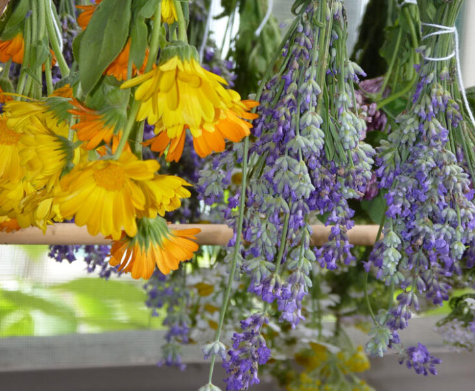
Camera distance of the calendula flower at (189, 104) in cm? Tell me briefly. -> 35.1 centimetres.
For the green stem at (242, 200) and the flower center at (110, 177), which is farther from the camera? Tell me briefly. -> The green stem is the more distant one.
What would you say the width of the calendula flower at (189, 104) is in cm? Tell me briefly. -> Maybe 5.4 centimetres.
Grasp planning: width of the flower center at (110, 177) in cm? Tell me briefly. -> My estimate is 1.4 centimetres.
